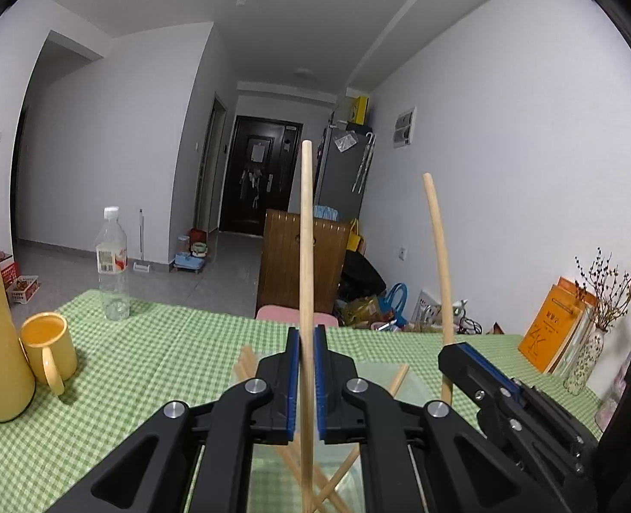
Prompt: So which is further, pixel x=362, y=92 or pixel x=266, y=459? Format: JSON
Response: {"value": "pixel x=362, y=92"}

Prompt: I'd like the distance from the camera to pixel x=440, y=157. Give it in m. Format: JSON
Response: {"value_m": 1.49}

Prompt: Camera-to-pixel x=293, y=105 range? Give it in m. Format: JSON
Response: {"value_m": 4.09}

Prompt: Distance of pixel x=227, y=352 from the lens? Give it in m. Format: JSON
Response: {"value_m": 0.43}

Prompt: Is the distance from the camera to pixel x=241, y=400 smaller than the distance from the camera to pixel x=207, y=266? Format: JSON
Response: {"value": true}

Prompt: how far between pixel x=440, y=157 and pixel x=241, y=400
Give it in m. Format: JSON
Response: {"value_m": 1.78}

